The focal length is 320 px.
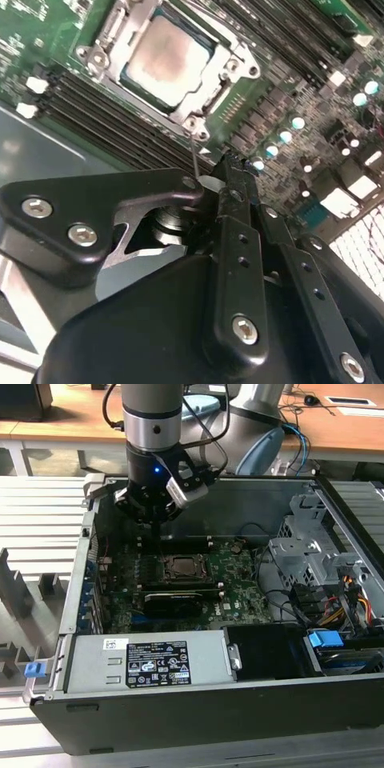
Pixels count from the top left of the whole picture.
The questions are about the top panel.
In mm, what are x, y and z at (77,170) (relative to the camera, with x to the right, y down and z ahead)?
(-80, -15, 228)

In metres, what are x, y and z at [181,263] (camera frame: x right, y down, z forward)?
(-0.003, 0.018, 0.082)

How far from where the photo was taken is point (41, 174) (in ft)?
0.675

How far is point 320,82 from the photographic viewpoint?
0.187m

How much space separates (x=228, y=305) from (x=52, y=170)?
0.597ft

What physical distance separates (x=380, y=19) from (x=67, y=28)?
0.605ft

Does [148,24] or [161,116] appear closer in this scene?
[148,24]

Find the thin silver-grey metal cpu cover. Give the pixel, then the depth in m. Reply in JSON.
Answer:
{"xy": [226, 75], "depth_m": 0.202}

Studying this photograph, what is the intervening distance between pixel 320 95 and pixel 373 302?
0.153 m

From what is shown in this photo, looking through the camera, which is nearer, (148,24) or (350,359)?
(350,359)

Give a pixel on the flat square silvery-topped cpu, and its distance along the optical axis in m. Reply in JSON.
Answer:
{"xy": [167, 63], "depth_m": 0.196}

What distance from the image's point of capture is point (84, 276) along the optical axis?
0.228 feet

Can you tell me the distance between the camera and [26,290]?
0.068 meters

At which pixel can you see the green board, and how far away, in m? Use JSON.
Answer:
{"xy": [29, 31], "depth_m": 0.201}

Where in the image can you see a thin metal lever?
(194, 156)

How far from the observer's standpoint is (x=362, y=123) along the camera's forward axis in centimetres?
20.0

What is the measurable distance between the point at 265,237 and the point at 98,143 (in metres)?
0.171

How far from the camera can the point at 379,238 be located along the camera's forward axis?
191 millimetres

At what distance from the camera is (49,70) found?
0.200 m

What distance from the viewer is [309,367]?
66 mm

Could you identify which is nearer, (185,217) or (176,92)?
(185,217)
